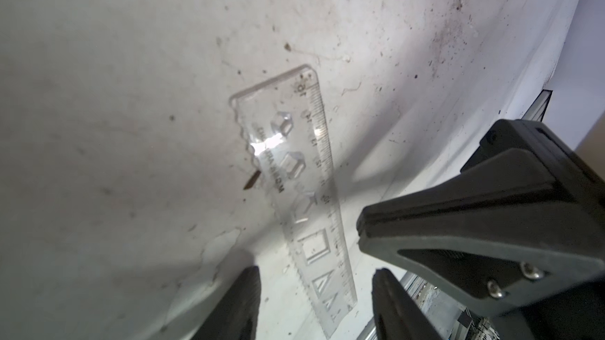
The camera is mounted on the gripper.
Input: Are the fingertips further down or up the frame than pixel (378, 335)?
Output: Up.
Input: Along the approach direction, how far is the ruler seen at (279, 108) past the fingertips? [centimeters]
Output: 1.4
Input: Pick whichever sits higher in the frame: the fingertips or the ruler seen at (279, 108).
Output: The ruler seen at (279, 108).
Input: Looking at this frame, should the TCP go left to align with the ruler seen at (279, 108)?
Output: Yep.
